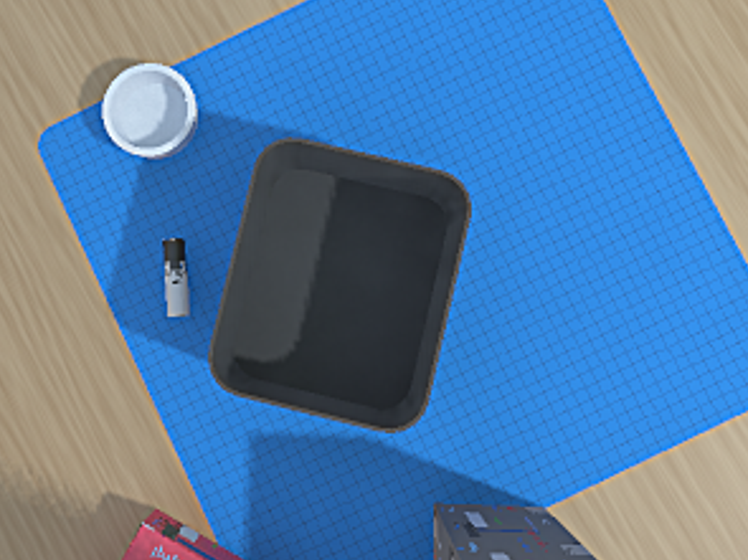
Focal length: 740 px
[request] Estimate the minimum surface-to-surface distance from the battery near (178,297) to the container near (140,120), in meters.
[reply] approximately 0.053 meters
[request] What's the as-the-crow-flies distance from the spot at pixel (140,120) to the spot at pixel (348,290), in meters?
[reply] approximately 0.178 meters
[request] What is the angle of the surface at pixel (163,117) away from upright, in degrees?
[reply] approximately 90°
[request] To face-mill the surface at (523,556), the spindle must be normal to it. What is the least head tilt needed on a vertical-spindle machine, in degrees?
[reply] approximately 90°
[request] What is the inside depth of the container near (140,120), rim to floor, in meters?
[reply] approximately 0.020 meters
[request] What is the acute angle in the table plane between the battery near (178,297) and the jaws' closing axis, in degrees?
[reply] approximately 85°
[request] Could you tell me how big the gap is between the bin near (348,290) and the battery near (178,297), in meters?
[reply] approximately 0.030 meters
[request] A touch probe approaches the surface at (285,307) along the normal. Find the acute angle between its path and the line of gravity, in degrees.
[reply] approximately 0°
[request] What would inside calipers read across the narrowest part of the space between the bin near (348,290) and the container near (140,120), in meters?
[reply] approximately 0.059 meters
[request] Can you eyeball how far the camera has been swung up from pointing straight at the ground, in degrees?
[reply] approximately 3°
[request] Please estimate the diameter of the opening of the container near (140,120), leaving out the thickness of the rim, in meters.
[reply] approximately 0.051 meters
